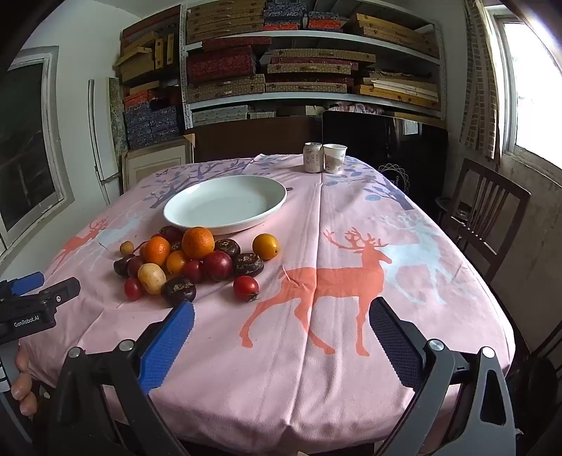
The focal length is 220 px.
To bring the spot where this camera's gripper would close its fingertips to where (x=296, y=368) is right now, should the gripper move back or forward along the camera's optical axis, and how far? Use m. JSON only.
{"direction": "forward", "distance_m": 0.035}

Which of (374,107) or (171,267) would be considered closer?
(171,267)

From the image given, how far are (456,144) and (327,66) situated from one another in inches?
41.63

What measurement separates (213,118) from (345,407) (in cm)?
160.6

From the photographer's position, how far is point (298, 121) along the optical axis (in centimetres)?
125.3

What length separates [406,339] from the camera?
2.73 inches

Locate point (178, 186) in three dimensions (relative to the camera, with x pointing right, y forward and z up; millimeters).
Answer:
(-329, 612, 165)

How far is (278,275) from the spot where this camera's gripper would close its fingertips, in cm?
15.0

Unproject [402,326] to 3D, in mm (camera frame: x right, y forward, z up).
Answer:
(52, 77, -38)

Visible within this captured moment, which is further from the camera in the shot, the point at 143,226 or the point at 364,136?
the point at 364,136

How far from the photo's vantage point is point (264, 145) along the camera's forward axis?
1.333m

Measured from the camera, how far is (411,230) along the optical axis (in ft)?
1.133

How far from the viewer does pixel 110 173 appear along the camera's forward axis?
1231mm

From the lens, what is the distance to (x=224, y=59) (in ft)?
3.119

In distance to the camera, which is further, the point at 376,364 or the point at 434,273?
the point at 434,273

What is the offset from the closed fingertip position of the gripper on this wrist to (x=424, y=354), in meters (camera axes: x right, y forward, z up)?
(0.051, -0.070, -0.006)

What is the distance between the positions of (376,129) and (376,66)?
28.44 inches

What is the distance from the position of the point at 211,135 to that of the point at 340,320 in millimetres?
1456

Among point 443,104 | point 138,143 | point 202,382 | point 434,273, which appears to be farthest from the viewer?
point 138,143

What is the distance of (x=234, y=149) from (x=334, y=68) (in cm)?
87.6

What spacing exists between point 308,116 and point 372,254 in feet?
4.118

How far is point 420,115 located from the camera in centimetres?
116.9

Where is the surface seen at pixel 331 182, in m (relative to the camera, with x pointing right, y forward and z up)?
(0.131, 0.563, 0.155)

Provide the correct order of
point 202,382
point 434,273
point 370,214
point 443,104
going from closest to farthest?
1. point 202,382
2. point 434,273
3. point 370,214
4. point 443,104

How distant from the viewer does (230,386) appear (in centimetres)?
14.8

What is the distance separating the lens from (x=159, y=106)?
4.285 ft

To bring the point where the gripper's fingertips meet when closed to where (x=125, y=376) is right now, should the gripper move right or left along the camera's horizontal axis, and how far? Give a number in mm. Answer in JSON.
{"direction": "left", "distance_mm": 52}
